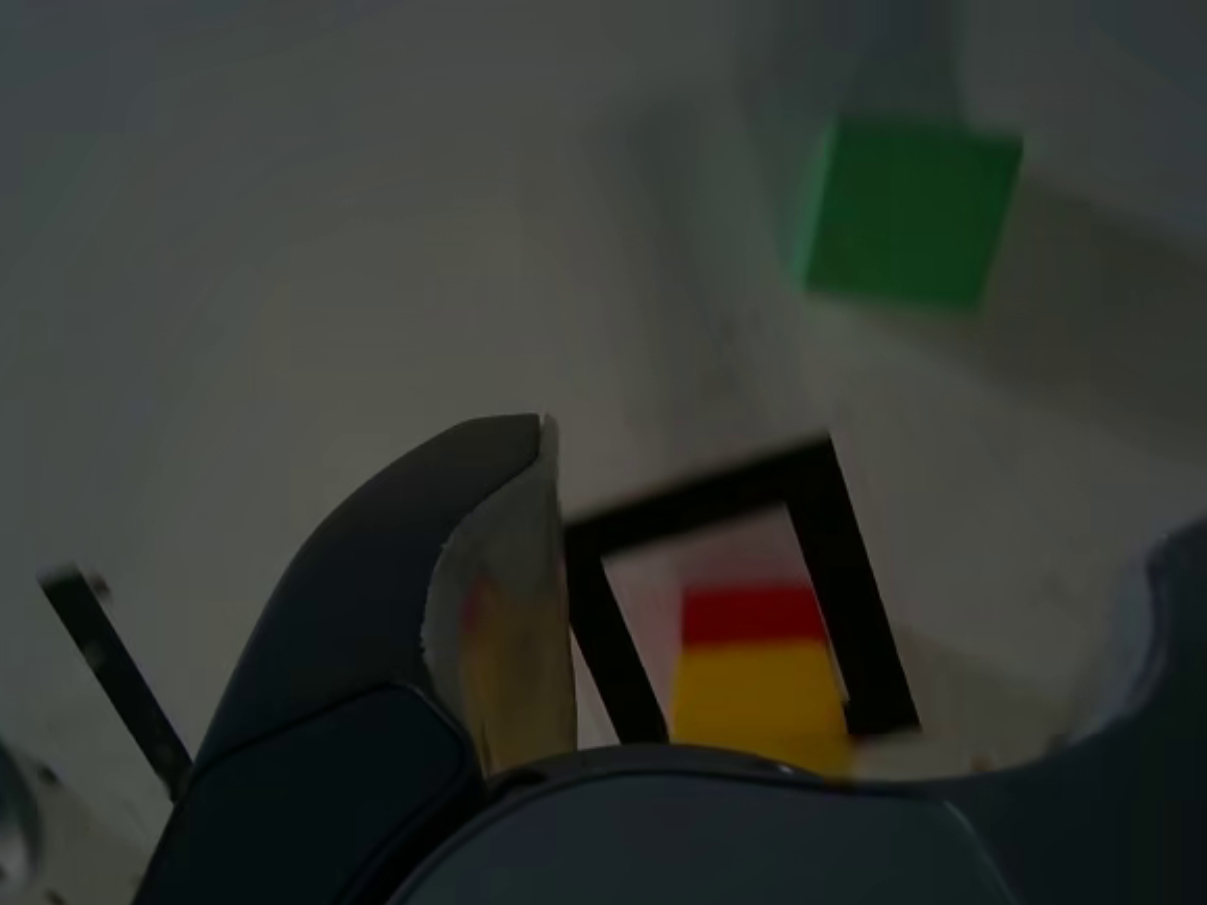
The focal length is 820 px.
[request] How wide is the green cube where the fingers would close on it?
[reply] I'd estimate 4.1 cm.
